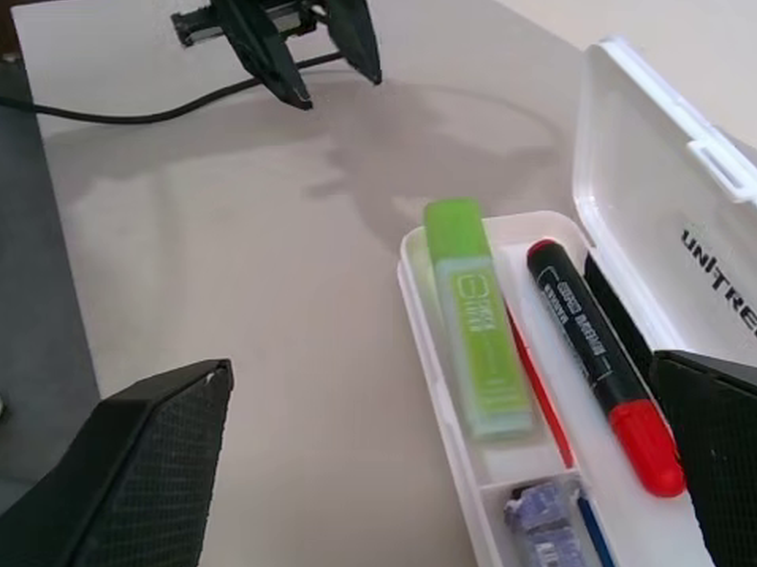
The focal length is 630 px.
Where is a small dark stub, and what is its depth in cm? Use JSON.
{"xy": [548, 528], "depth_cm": 20.3}
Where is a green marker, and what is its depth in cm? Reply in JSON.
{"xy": [474, 319], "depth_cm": 25.6}
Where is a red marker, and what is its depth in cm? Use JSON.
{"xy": [602, 368], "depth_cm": 24.2}
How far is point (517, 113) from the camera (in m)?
0.408
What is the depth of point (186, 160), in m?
0.375
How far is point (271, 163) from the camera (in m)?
0.372
